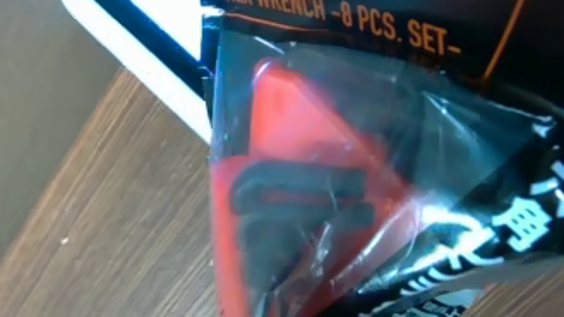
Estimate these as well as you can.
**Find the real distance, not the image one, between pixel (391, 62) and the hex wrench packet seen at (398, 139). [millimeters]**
11 mm.

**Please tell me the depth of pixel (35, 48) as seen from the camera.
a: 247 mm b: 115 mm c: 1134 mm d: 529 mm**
a: 247 mm

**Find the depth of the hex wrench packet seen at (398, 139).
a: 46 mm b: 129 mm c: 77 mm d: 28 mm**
c: 77 mm

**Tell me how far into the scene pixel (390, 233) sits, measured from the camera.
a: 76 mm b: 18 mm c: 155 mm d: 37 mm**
a: 76 mm

